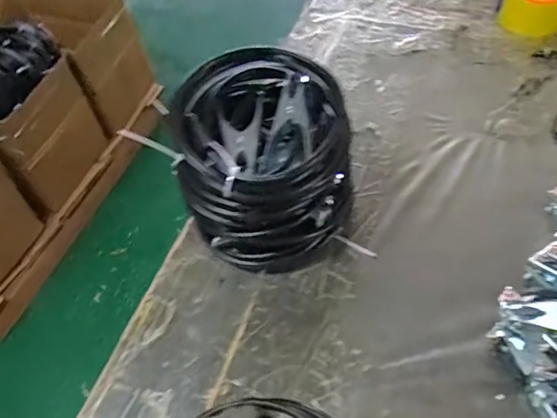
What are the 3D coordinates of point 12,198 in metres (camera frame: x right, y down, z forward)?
(-0.685, -0.028, 1.274)

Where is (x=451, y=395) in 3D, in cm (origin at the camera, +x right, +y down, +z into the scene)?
(17.6, 19.0, 50.2)

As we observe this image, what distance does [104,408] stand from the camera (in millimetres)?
516

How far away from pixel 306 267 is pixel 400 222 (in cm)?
14.1

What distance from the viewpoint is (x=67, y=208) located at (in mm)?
1475

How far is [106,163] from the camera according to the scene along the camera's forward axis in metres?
1.564

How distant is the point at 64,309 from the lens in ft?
4.818

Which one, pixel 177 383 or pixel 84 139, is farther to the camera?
pixel 84 139

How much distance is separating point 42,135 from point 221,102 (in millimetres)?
920

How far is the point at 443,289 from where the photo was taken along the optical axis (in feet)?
1.888

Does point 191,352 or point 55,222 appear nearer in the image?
point 191,352

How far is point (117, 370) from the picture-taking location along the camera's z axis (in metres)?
0.543

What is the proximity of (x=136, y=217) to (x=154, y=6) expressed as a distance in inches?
38.63

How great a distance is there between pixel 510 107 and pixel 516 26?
20.5 centimetres

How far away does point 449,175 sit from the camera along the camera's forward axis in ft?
2.213

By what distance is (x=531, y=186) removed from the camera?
643mm

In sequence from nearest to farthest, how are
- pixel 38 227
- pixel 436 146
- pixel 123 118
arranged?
pixel 436 146
pixel 38 227
pixel 123 118

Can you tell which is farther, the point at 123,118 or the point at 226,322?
the point at 123,118

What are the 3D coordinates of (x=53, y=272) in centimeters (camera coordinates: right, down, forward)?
(-67.5, 19.1, 148.3)

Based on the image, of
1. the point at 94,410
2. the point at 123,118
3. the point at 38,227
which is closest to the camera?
the point at 94,410

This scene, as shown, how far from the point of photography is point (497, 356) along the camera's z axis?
0.517m

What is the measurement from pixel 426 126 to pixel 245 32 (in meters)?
1.561
